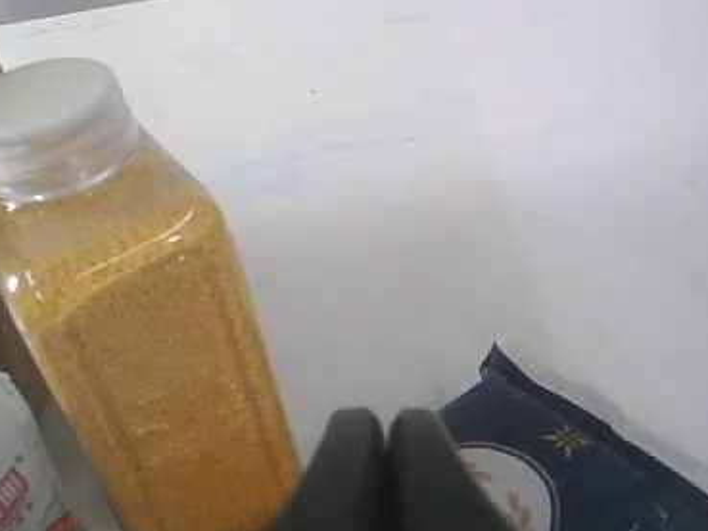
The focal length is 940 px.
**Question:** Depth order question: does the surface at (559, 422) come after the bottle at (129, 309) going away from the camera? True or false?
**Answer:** true

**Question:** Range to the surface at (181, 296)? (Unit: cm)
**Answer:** 23.0 cm.

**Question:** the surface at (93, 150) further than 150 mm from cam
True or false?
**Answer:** true

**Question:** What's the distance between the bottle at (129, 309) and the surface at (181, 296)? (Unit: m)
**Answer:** Looks like 0.013 m.

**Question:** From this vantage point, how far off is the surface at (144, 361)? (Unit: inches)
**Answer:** It's about 9.2 in away.

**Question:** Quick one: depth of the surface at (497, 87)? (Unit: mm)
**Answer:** The depth is 505 mm.

